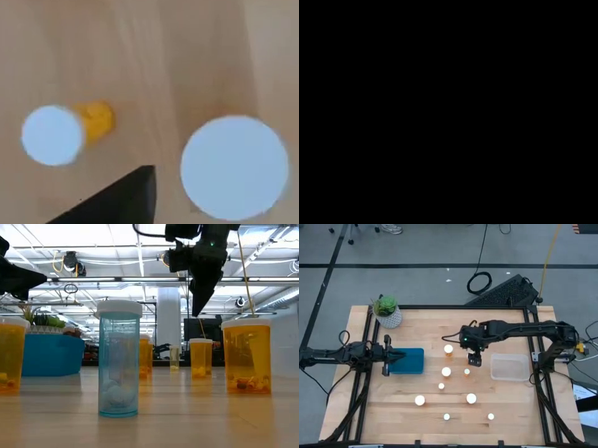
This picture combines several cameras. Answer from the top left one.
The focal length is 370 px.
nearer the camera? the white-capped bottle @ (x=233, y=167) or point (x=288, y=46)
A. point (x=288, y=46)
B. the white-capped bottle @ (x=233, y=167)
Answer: B
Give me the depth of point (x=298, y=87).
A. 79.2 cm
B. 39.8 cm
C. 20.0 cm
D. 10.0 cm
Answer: C
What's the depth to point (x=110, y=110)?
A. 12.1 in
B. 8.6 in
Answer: B
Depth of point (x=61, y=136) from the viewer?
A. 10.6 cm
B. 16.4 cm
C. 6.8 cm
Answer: B
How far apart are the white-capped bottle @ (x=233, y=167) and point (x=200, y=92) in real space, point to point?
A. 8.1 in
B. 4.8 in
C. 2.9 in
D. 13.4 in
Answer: C
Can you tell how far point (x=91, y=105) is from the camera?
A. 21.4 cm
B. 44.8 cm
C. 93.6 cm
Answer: A
